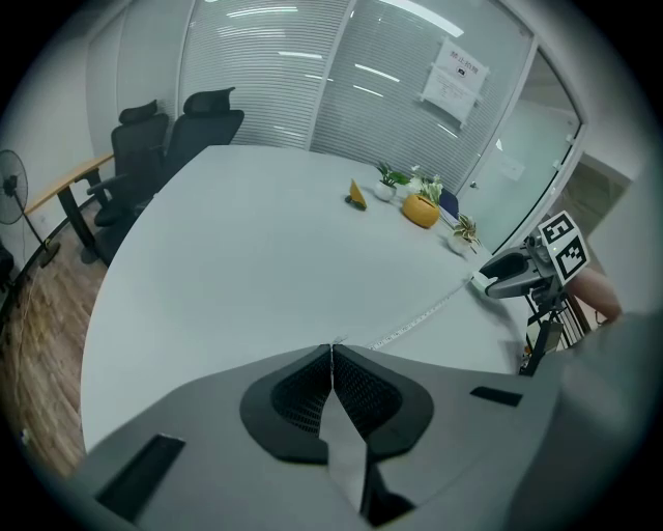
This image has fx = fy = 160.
(1) In this photo, does the spot at pixel <323, 206> lie less than 0.4 metres from the point the shot was taken from? Reply YES or NO.
Solution: YES
(2) Estimate the real-world distance between the spot at pixel <199, 172> and the spot at pixel <323, 206>.
Solution: It's about 0.325 metres.
(3) What distance separates the spot at pixel <351, 241> from the camera?
Solution: It's 0.236 metres away.
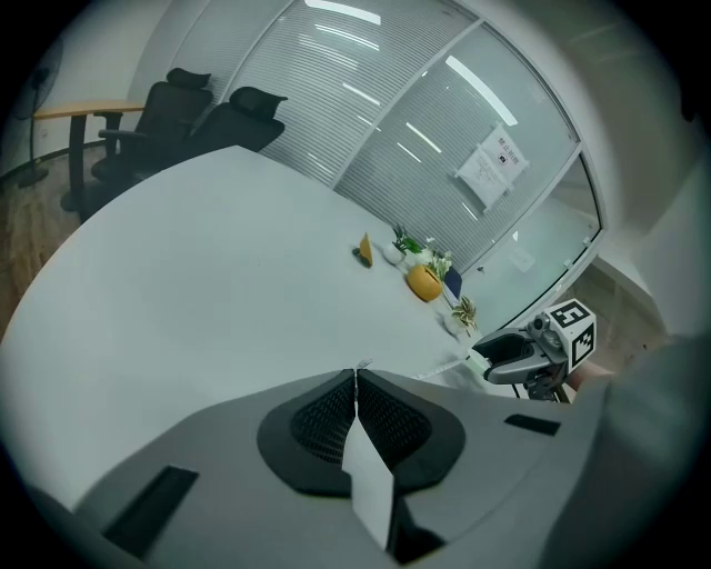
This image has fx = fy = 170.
(4) In this photo, does the spot at pixel <350, 329> lie less than 0.1 metres from the point the shot was taken from? Reply YES or NO.
Solution: NO
(5) Estimate the real-world distance between the spot at pixel <279, 195> and the spot at pixel <350, 329>.
Solution: It's about 0.344 metres.
(6) What distance separates the spot at pixel <302, 285> from the camera?
Solution: It's 0.196 metres away.
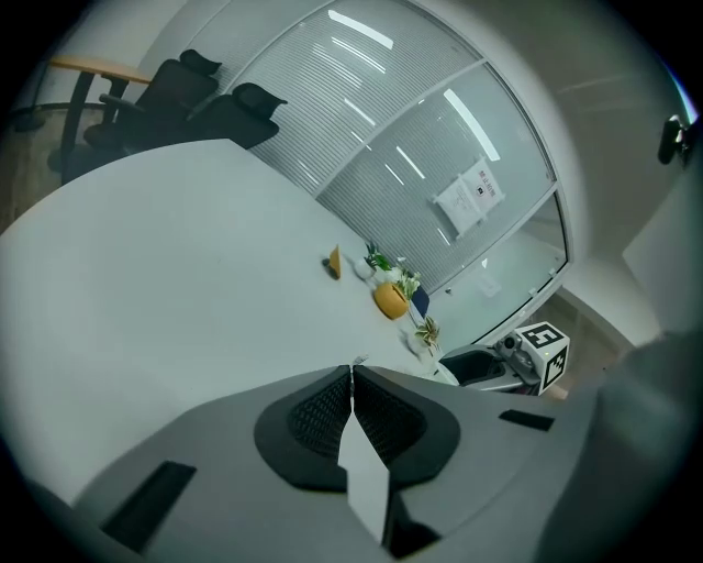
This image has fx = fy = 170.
(7) In this photo, does the spot at pixel <421, 297> lie less than 0.5 metres from the point the shot was taken from? Reply YES or NO.
Solution: NO
(8) Estimate the real-world distance between the spot at pixel <310, 198> and the spot at pixel <316, 359>.
Solution: It's about 0.709 metres.
(9) What distance separates the spot at pixel <378, 284> from the camera?
Solution: It's 0.559 metres away.
